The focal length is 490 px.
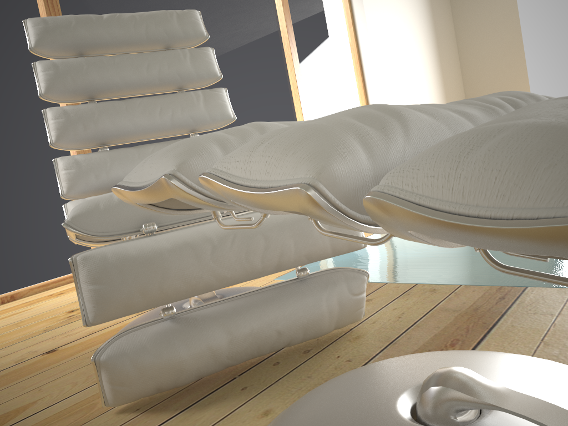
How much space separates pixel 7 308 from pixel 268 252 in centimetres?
166

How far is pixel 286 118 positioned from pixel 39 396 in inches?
117

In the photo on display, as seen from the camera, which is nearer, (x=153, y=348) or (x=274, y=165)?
(x=274, y=165)

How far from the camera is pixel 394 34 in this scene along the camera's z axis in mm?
4865

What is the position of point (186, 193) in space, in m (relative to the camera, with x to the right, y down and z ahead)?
(-0.08, 0.00, 0.43)

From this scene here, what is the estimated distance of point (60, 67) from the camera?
4.76 ft

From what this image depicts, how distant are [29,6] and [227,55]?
4.22 feet

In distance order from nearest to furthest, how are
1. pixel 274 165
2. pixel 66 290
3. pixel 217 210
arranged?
pixel 274 165 → pixel 217 210 → pixel 66 290

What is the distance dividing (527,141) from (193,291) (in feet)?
2.37

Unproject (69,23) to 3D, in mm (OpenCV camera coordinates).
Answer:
(-659, -538, 1511)

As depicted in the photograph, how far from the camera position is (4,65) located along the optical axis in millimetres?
2292

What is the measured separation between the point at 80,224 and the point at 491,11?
6.03 metres

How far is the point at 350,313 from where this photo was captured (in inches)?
40.4

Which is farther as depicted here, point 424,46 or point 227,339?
point 424,46

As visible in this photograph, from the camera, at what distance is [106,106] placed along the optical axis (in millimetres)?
1449

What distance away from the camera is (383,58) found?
4662mm

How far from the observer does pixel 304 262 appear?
0.97 meters

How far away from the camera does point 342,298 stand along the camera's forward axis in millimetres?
1006

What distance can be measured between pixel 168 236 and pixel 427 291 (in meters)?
0.70

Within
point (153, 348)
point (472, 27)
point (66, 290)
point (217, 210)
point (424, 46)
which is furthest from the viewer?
point (472, 27)

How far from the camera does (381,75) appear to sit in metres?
4.60

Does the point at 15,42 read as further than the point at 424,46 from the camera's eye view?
No

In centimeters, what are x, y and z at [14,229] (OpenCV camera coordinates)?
(-124, 15, 226)
